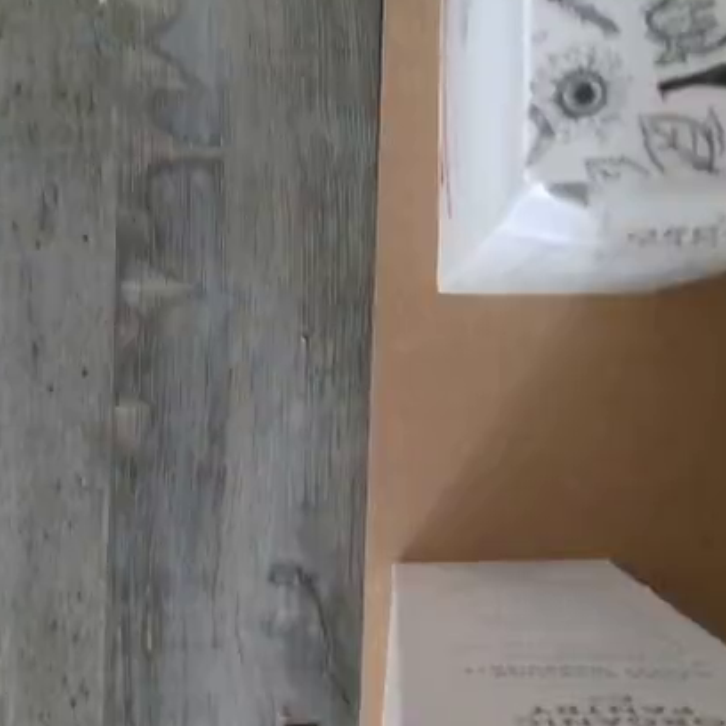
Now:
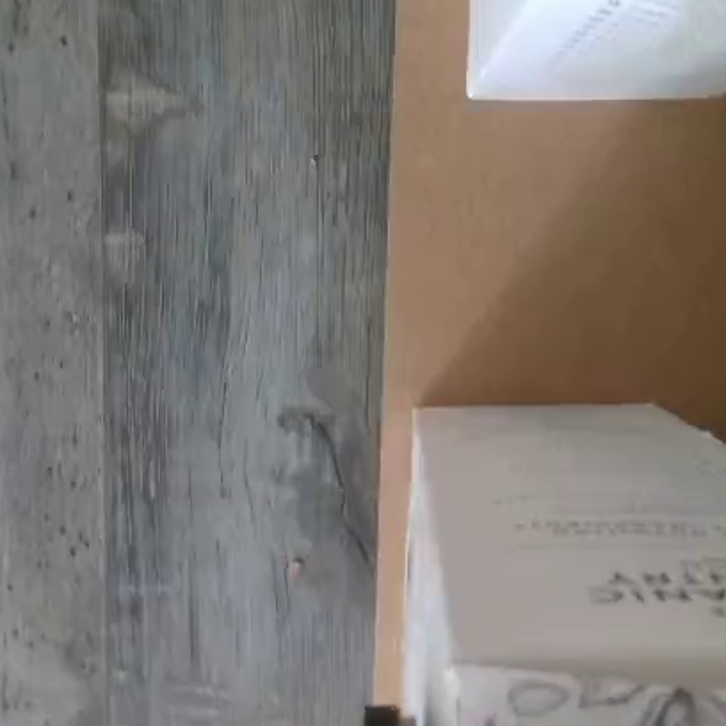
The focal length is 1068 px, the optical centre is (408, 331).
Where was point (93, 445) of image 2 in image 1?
[96, 600]
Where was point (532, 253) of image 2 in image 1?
[496, 425]
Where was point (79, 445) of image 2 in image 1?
[83, 600]
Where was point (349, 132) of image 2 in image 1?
[335, 313]
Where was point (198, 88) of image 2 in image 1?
[202, 276]
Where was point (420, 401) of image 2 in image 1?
[400, 556]
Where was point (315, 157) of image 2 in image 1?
[305, 335]
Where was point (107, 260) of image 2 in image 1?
[116, 429]
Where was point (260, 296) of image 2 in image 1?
[253, 459]
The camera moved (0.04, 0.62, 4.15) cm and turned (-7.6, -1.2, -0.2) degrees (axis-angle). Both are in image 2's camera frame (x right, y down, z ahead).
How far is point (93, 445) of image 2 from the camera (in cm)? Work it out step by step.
In image 1: (96, 600)
Lens distortion: small
Without the rotation = (96, 600) rotated by (7.6, 1.2, 0.2) degrees = (127, 451)
Shift in x = 127 - 93 = 34 px
Pixels from centre = 127 - 408 = -281 px
Depth = (focal length * move right - pixels from centre * move ahead) / shift = (1068 * 0.04 - (-281) * 4.15) / 34 = (42.72 - (-1166.15)) / 34 = 1208.87 / 34 = 35.6 cm
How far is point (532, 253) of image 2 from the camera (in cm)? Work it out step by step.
In image 1: (496, 425)
Lens distortion: small
Without the rotation = (496, 425) rotated by (7.6, 1.2, 0.2) degrees = (518, 283)
Shift in y = 283 - 253 = 30 px
Pixels from centre = 283 - 331 = -48 px
Depth = (focal length * move down - pixels from centre * move ahead) / shift = (1068 * 0.62 - (-48) * 4.15) / 30 = (662.16 - (-199.2)) / 30 = 861.36 / 30 = 28.7 cm
